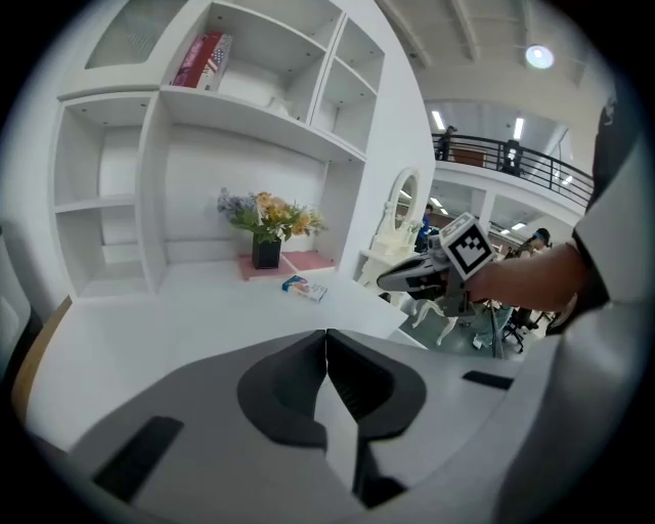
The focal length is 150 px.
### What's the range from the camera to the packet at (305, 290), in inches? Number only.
19.8

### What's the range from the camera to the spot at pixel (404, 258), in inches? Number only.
52.6

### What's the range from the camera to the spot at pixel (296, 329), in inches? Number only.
13.9

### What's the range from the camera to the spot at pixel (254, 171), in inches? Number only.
21.5

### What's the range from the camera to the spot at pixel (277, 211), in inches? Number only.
15.7

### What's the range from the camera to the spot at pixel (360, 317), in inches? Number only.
17.7

